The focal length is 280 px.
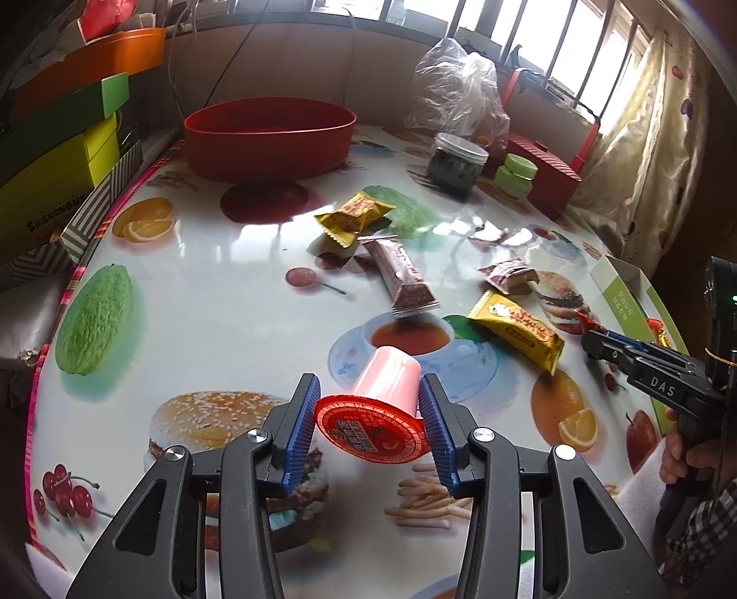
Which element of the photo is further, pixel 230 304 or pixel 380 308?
pixel 380 308

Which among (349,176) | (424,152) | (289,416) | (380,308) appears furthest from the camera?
(424,152)

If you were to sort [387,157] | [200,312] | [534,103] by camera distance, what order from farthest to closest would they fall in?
1. [534,103]
2. [387,157]
3. [200,312]

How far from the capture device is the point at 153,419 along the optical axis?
0.11 metres

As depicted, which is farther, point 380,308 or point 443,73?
point 443,73

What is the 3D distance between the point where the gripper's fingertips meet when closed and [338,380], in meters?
0.02

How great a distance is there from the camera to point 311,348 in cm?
15.7

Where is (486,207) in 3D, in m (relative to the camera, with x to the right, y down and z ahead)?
(0.154, -0.130, 0.322)

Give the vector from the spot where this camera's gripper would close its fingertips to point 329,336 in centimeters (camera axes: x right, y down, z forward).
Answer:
(-2.1, -1.9, 3.4)

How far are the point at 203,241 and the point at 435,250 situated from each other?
19.3 cm

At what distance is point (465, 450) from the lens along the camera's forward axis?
0.229 feet

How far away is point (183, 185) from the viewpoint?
23.3cm

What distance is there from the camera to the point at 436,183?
1.081 feet

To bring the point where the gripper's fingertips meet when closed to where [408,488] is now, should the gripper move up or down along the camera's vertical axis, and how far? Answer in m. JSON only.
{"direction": "down", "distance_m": 0.054}

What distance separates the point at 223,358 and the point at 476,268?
0.690 feet

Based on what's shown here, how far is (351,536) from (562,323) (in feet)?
0.80

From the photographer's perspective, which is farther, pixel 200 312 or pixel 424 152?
pixel 424 152

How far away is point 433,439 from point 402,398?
19 mm

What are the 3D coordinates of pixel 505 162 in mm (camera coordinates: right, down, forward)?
(211, -222, 349)

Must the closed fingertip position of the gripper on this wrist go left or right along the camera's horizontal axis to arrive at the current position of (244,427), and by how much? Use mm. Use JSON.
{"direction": "left", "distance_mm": 59}

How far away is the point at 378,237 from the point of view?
0.707ft

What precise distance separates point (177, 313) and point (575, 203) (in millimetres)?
952

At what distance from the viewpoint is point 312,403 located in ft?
0.34

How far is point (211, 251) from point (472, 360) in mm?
199

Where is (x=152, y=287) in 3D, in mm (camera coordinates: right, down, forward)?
(-147, -15, 153)

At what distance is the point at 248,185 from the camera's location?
247 mm

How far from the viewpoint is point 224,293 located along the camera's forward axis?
16.6 cm
